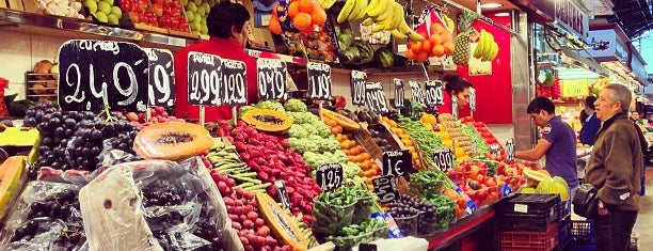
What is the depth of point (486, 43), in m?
7.746
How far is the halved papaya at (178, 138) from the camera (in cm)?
243.0
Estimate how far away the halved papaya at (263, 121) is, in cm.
407.4
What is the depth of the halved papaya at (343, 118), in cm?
476.6
